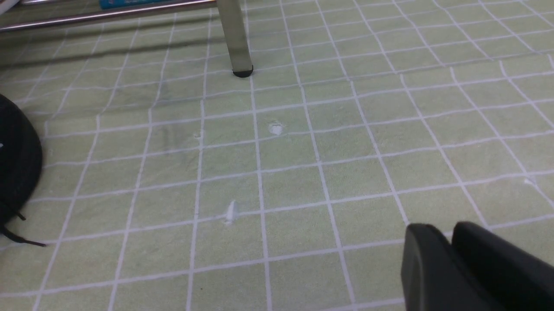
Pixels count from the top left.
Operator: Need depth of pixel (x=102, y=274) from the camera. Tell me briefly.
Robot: Somewhere near 0.264 m.
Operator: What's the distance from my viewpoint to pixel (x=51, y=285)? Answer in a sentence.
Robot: The camera is 0.261 m from pixel (x=51, y=285).
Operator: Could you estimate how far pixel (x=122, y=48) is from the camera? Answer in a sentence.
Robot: It's about 0.492 m away.
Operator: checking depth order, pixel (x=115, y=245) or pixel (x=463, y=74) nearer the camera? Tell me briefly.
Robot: Should be pixel (x=115, y=245).
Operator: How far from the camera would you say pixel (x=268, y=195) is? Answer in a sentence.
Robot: The depth is 0.298 m.
